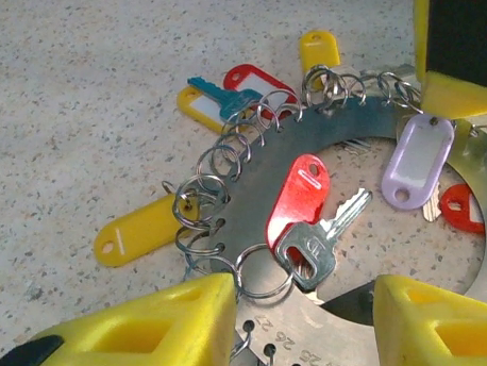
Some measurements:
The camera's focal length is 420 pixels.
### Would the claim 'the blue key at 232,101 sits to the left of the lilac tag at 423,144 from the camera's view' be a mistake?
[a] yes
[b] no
[b] no

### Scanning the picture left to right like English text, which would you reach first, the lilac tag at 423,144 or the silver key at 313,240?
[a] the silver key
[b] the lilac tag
[a] the silver key

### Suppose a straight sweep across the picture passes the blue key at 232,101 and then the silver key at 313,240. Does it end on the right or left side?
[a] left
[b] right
[b] right

